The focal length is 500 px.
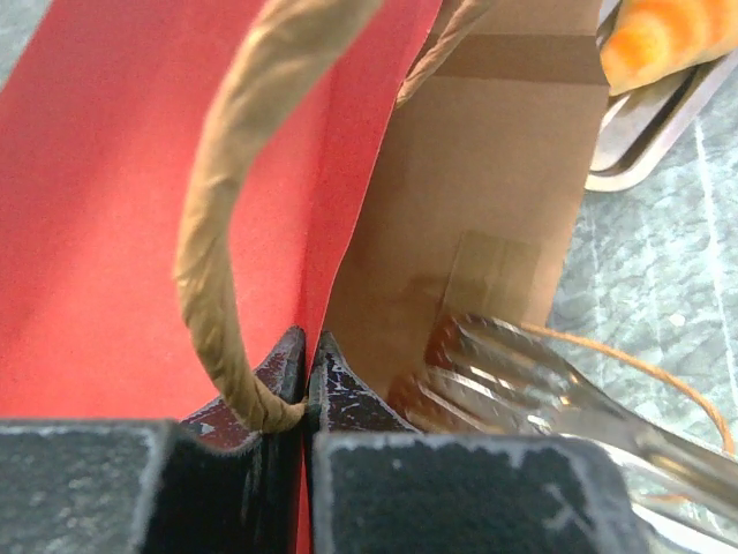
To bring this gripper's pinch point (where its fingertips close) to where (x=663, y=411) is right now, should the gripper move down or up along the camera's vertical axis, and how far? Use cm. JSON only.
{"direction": "down", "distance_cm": 6.1}

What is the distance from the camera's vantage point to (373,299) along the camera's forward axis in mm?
256

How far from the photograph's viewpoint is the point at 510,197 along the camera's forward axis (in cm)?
24.6

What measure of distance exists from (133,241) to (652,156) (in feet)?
1.082

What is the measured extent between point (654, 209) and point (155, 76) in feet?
1.048

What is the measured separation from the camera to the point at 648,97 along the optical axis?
1.175ft

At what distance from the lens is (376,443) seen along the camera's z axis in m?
0.034

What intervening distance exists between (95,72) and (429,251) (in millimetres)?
211

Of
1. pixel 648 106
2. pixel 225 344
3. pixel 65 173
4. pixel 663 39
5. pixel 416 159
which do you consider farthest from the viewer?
pixel 648 106

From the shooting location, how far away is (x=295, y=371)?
108mm

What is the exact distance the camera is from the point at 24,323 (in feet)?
0.815

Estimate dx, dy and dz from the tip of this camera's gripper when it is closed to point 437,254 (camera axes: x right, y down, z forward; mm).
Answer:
(52, -30, 106)

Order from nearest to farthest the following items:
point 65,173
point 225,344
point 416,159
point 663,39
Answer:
point 225,344 < point 416,159 < point 65,173 < point 663,39

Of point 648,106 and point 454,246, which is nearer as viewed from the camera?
point 454,246

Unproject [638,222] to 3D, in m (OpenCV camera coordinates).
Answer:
(0.174, -0.036, 0.336)

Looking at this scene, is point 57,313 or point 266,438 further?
point 57,313

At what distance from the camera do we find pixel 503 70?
0.223 metres

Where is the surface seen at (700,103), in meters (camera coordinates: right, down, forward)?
(0.226, -0.119, 0.356)

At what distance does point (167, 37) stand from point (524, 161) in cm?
20.2

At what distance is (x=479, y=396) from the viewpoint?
24.4cm

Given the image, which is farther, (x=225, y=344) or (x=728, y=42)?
(x=728, y=42)

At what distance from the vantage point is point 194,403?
0.770 ft

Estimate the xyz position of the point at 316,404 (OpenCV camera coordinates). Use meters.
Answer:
(-0.010, 0.023, 0.090)

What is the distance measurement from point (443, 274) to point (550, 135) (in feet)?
0.265

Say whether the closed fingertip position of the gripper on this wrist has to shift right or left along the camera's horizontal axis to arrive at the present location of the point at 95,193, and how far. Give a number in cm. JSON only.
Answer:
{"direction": "left", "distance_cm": 13.3}

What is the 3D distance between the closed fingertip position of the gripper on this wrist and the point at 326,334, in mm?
12

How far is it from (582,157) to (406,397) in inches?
5.55
